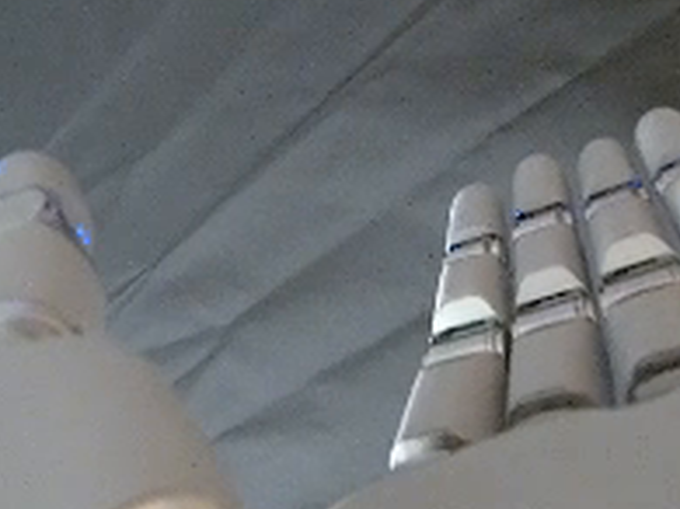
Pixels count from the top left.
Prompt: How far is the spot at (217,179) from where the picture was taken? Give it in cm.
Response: 71.2 centimeters

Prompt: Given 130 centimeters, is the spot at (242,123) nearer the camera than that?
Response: yep

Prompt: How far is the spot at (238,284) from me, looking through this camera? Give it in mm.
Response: 719 millimeters

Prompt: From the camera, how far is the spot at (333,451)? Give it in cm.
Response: 69.6 centimeters

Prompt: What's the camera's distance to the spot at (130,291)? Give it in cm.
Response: 78.5 centimeters

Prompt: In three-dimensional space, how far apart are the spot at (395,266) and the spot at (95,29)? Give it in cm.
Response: 36.3 centimeters

